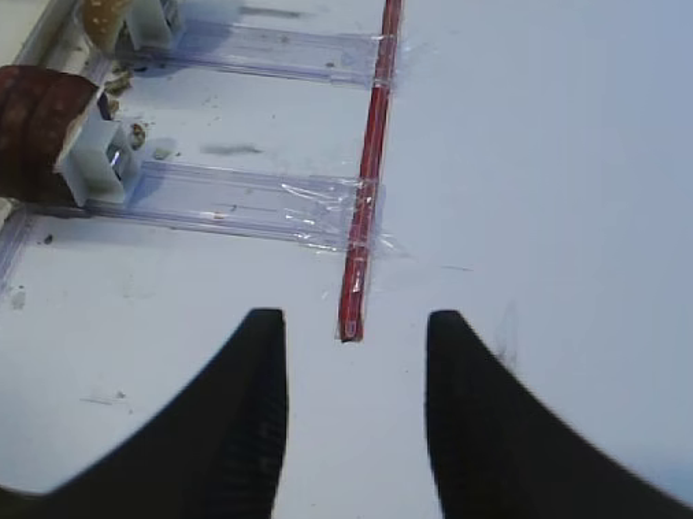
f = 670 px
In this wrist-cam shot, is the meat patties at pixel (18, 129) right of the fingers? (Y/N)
N
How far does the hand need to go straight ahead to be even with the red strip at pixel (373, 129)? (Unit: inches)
About 10.0 inches, forward only.
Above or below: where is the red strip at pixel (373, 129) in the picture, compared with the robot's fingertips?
The red strip at pixel (373, 129) appears above the robot's fingertips in the picture.
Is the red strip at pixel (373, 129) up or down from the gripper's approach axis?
Shift down.
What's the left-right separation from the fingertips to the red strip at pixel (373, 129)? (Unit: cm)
About 1.1 centimetres to the right.
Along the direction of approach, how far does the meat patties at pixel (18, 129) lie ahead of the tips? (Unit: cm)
Approximately 18.0 centimetres.
